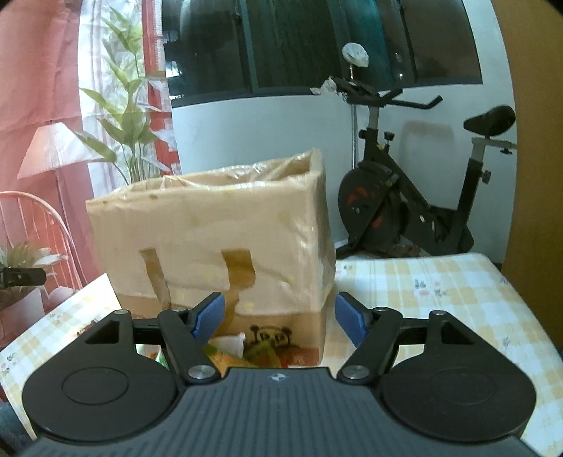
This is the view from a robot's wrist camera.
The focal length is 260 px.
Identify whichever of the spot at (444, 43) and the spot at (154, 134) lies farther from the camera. The spot at (444, 43).
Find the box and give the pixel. (211, 246)
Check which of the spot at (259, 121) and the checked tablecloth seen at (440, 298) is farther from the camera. The spot at (259, 121).
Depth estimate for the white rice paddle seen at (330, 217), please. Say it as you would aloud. Not in frame.
